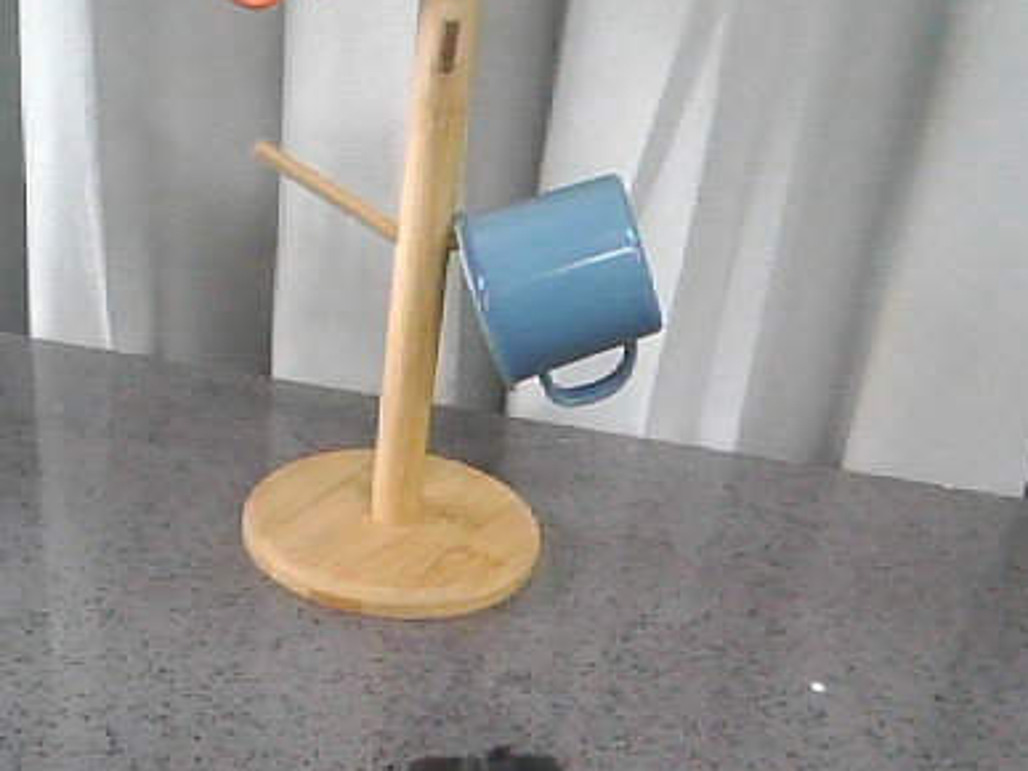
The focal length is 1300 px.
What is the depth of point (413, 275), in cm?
51.3
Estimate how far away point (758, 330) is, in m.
0.67
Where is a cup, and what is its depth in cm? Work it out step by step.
Location: (556, 261)
Endpoints: (481, 322), (649, 274)
Apparent size = sqrt((649 - 481)**2 + (322 - 274)**2) = 175 px
Actual size ~ 6.8 cm
Distance from the camera = focal length * actual size / apparent size = 1300 * 6.8 / 175 = 50.5 cm
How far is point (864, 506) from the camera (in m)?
0.66
